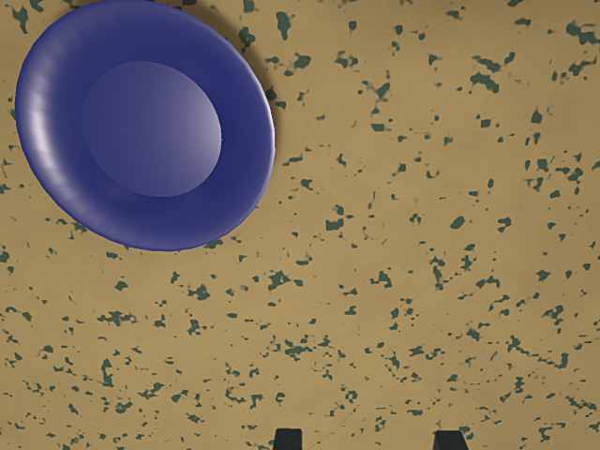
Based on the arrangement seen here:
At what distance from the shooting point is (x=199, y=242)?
0.311 metres

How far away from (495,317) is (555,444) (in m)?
0.138

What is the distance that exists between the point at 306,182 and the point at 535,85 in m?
0.136

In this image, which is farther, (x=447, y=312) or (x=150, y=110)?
(x=447, y=312)

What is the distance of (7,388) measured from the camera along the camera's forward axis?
39.6 centimetres

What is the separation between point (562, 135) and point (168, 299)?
0.869 feet

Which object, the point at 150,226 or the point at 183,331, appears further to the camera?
the point at 183,331

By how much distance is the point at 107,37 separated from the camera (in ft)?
0.860

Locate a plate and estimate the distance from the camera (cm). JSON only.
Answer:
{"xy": [144, 125], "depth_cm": 29.0}

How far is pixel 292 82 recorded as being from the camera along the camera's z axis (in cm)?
28.0

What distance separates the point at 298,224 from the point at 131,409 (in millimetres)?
210

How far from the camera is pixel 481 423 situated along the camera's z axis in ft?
1.288

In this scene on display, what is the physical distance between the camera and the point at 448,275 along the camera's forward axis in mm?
333

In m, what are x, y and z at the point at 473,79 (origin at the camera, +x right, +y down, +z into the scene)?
(0.093, -0.078, 0.275)

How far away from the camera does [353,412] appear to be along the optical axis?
1.288 ft

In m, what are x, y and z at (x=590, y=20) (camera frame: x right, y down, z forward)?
(0.146, -0.103, 0.260)

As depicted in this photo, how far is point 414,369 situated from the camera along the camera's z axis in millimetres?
371
